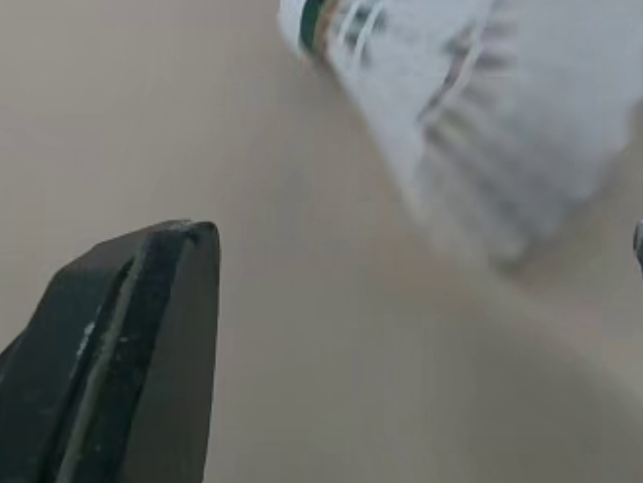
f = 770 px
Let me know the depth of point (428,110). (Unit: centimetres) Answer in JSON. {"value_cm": 13.9}
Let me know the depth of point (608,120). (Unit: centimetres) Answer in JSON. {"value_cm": 14.3}
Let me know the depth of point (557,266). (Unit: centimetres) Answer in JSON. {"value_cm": 14.1}
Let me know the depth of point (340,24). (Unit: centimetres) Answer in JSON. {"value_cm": 15.7}
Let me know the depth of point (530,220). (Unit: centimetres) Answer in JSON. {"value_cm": 14.3}
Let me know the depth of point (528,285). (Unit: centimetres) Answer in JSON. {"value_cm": 13.9}
